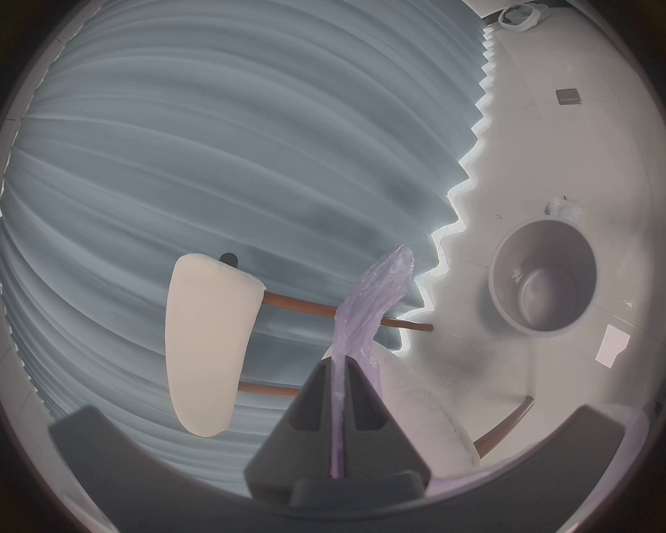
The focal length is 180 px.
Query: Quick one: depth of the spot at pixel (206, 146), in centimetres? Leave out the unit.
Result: 33.8
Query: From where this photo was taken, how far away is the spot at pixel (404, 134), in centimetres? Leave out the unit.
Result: 51.1
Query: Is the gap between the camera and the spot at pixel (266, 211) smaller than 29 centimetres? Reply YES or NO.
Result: NO
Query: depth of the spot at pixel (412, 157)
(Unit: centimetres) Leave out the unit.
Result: 56.1
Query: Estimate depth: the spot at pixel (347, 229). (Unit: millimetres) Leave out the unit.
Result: 516
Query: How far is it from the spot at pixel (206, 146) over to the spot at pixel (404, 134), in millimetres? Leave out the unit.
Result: 613
